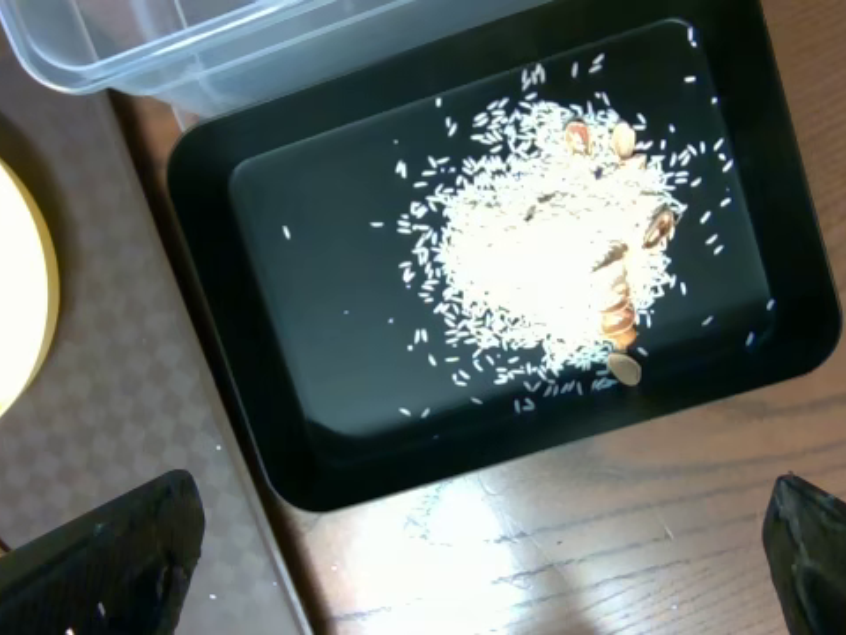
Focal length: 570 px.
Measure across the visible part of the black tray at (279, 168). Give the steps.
Actual size: about 27.5 cm
Edges: (211, 323), (797, 154)
Size in the image = sqrt((797 - 211)^2 + (323 - 154)^2) = 610 px
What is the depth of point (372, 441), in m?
0.305
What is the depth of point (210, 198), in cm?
28.2
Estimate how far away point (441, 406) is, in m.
0.302
